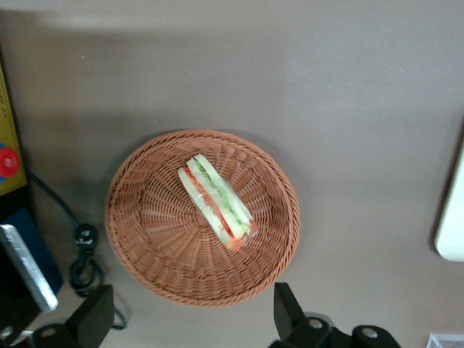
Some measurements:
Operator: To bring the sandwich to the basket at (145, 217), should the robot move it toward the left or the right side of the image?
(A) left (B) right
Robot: (A) left
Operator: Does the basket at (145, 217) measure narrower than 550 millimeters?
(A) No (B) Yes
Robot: (B) Yes
